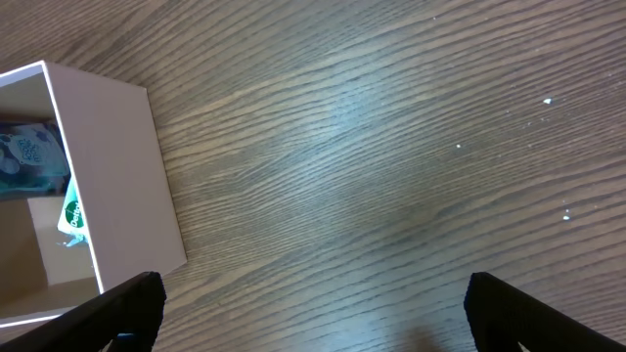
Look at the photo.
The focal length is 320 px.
**Question:** gripper pushed 80 millimeters where it points... still short of the box seen at x=55, y=277?
**Answer:** yes

**Question:** Need the left-right offset of the box seen at x=55, y=277 wrt the fingertips.
**Answer:** left: 295 millimeters

